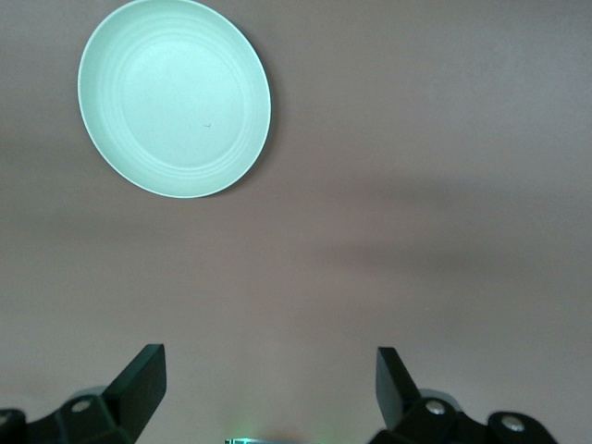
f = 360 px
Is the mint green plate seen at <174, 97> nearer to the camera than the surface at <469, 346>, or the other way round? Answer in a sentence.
It's the mint green plate seen at <174, 97>.
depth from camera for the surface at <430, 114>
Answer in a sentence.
I'd say 0.448 metres.
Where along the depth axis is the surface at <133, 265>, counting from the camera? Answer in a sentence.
That's 0.517 metres.
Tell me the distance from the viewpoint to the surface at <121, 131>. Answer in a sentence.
It's about 0.448 metres away.
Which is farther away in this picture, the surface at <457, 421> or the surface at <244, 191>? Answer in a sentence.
The surface at <244, 191> sits farther back.
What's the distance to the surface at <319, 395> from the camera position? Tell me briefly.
Around 0.597 metres.
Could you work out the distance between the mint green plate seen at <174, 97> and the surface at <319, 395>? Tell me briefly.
Around 0.507 metres, point to point.
